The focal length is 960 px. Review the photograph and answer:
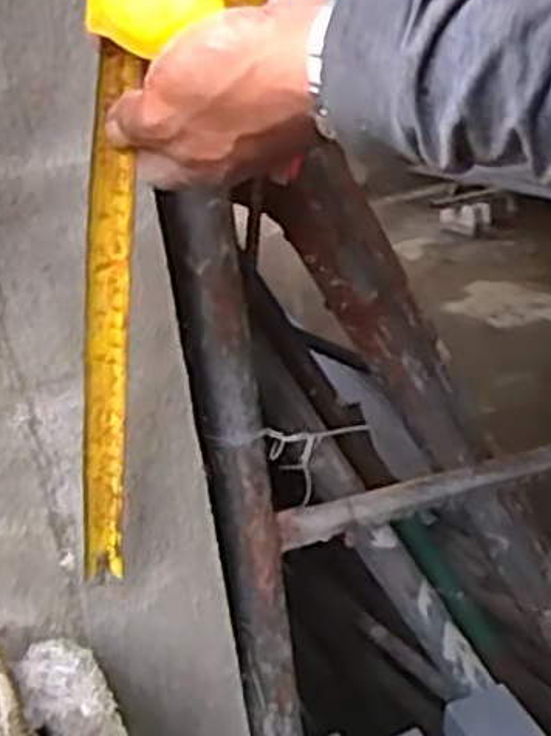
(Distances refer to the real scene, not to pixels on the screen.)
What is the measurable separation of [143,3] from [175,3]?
0.70 inches

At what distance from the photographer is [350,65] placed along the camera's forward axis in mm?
331

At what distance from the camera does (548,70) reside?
29.0 centimetres

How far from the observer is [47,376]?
0.563 m

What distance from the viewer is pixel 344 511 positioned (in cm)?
74.7

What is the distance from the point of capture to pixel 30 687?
1.786 ft

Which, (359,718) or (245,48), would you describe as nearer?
(245,48)

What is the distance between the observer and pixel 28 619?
0.601 metres

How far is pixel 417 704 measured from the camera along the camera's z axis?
6.480ft

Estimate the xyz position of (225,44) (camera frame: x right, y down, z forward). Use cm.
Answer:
(-1.8, -11.9, 36.1)

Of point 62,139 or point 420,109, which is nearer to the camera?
point 420,109

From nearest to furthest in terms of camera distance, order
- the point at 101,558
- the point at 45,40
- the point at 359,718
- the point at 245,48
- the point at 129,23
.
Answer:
the point at 245,48 < the point at 129,23 < the point at 45,40 < the point at 101,558 < the point at 359,718

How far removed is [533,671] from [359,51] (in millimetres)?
910

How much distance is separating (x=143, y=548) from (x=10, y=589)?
0.274 feet

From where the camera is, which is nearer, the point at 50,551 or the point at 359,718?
the point at 50,551

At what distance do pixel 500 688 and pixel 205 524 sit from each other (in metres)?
0.586

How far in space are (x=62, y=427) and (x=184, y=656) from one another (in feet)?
0.632

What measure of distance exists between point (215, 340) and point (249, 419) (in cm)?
6.4

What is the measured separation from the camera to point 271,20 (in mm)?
359

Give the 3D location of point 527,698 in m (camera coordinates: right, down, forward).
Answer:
(0.285, 0.374, 1.058)

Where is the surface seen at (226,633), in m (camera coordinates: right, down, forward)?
(-0.034, 0.185, 0.664)

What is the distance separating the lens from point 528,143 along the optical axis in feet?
1.003

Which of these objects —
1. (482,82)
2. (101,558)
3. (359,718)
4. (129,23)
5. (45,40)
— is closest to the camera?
(482,82)
